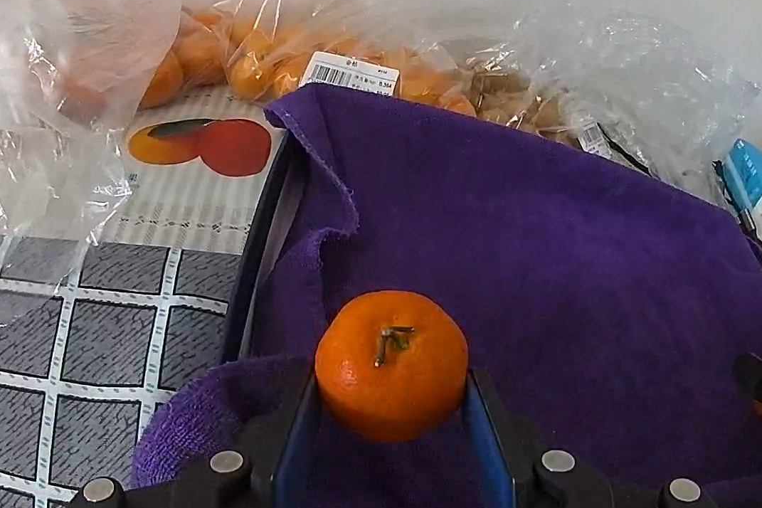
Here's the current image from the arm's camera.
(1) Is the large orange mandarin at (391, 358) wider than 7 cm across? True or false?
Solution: False.
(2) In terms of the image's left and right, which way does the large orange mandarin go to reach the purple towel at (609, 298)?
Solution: right
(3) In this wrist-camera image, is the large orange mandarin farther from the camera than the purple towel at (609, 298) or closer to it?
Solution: closer
